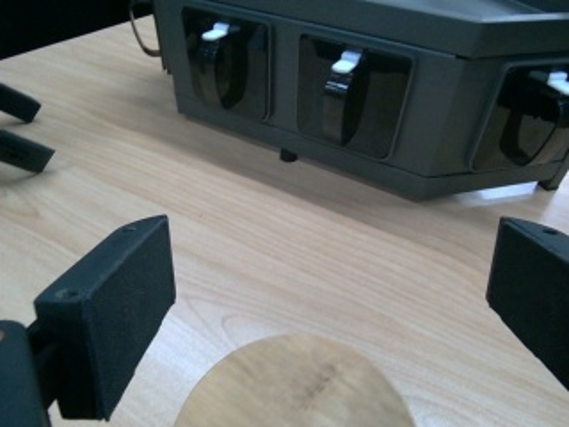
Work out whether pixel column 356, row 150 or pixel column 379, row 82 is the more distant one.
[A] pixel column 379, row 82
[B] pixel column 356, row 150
B
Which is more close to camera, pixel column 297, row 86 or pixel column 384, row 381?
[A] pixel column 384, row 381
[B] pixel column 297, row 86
A
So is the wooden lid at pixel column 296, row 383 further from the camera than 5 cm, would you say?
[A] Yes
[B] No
A
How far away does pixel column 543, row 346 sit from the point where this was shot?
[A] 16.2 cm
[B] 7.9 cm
B
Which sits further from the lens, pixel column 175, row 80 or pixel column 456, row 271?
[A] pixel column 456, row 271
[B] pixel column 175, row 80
B
